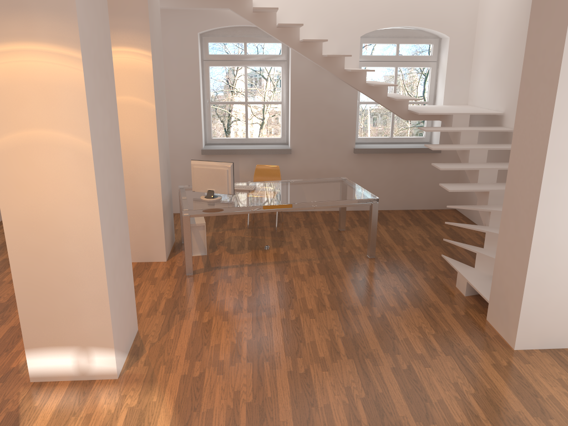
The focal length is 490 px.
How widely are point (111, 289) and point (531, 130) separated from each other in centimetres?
335

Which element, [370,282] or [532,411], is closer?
[532,411]

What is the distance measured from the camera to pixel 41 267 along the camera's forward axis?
3.36 m

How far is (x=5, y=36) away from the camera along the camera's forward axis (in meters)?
2.91

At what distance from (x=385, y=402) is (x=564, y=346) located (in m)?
1.76

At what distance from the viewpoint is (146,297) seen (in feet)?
16.1

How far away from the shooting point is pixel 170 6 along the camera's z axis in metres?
6.11

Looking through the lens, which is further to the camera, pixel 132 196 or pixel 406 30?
pixel 406 30

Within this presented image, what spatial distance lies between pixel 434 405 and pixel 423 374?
0.34 metres

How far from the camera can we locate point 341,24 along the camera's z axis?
6.94 meters

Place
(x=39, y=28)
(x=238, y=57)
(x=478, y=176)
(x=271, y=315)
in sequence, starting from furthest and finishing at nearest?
(x=238, y=57) → (x=478, y=176) → (x=271, y=315) → (x=39, y=28)

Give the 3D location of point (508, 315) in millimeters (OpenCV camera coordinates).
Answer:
(1886, 863, 4125)

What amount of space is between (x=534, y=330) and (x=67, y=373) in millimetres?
3662

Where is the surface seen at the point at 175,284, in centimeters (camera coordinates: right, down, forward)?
(-115, 75, 520)

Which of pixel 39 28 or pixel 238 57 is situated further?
pixel 238 57

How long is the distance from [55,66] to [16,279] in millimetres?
1471

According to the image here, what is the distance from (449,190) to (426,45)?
483 centimetres

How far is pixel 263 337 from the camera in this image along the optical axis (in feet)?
13.8

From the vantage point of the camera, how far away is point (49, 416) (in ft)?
10.7

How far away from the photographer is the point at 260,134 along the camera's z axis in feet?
30.9

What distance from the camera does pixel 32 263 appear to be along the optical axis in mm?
3344

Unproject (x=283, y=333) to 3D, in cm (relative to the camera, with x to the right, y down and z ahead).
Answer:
(0, 104, 428)

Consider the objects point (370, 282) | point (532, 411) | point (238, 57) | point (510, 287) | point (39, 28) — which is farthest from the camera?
point (238, 57)
